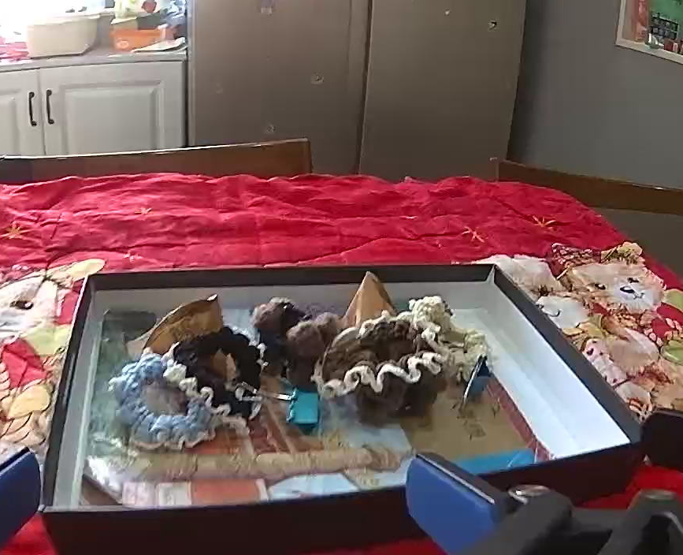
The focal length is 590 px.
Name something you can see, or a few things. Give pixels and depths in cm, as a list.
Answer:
- black box [339, 525]: 24.8 cm
- red quilt [157, 221]: 55.2 cm
- light blue scrunchie [154, 422]: 29.1 cm
- cream frill [382, 375]: 31.4 cm
- black scrunchie [217, 355]: 33.4 cm
- teal binder clip [303, 407]: 32.9 cm

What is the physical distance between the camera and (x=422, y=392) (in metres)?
0.342

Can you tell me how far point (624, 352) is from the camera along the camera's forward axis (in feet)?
1.469

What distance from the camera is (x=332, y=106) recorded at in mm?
1499

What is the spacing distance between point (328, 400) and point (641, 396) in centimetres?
23.9

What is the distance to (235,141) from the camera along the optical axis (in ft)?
4.862

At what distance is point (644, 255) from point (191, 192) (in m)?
0.521

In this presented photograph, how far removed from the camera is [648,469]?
326 millimetres

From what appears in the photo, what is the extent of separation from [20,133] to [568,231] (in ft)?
5.372

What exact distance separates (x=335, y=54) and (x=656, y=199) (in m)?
0.865

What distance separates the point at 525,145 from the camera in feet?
5.537

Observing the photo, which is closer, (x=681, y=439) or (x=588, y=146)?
(x=681, y=439)

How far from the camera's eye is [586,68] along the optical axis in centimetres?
139.6

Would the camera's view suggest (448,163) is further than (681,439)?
Yes

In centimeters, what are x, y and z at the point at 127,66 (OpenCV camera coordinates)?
(-63.2, -66.0, 163.3)

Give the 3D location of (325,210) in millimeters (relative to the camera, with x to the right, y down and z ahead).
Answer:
(-16, -73, 638)

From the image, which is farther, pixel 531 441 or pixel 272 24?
pixel 272 24

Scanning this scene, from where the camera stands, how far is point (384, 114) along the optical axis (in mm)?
1540
